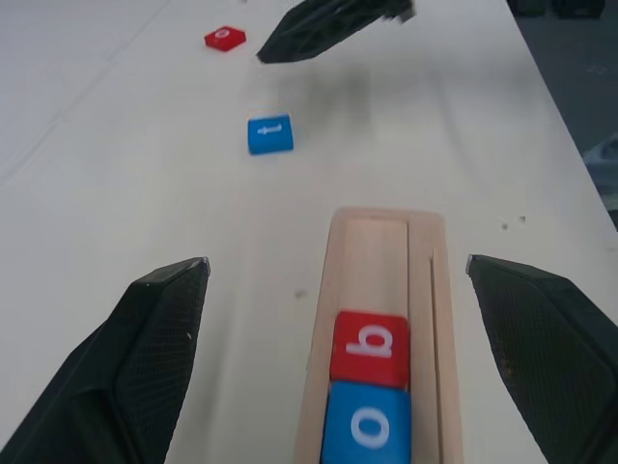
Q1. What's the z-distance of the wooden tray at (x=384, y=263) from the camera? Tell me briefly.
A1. Looks like 7.0 inches.

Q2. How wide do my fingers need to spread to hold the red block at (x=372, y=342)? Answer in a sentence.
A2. It's about 1.1 inches across.

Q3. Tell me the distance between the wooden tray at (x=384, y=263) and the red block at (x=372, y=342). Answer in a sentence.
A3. I'd say 1.7 inches.

